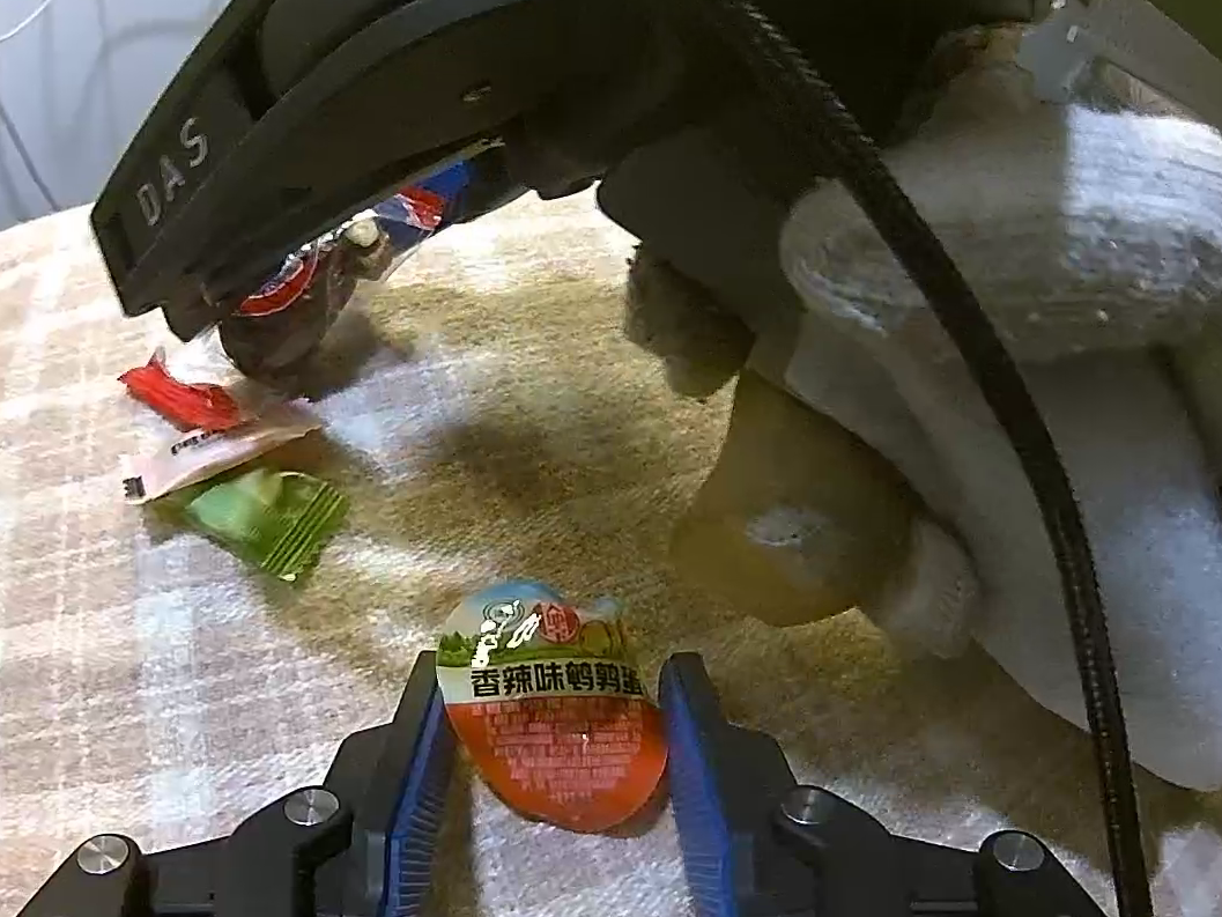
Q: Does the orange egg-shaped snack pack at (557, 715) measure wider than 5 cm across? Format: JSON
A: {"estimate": false}
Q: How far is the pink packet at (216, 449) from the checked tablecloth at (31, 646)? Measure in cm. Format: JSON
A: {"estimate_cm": 6.3}
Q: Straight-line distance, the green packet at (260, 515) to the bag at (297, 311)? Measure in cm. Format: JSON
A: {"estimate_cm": 5.1}
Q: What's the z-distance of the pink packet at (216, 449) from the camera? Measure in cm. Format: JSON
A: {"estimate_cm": 14.8}
